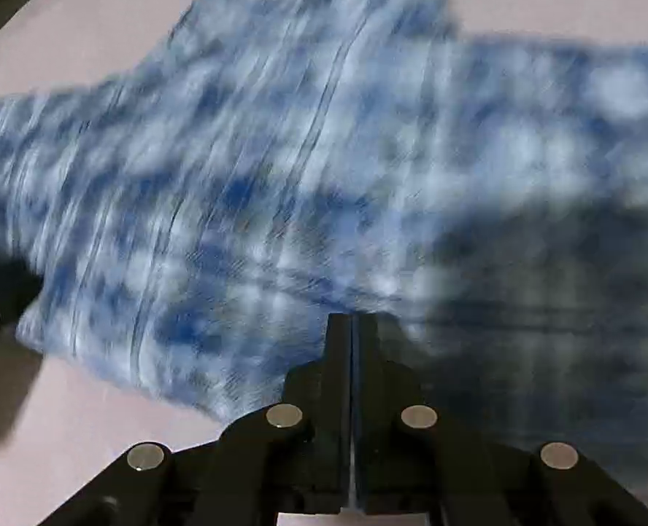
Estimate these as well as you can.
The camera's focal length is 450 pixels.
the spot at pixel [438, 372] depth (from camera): 12.9 cm
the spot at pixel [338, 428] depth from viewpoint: 8.4 cm
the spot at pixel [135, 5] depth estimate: 40.6 cm
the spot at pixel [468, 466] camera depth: 6.7 cm
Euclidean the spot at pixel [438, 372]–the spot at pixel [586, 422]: 4.8 cm
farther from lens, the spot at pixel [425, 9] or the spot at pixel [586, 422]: The spot at pixel [425, 9]
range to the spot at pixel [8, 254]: 22.9 cm
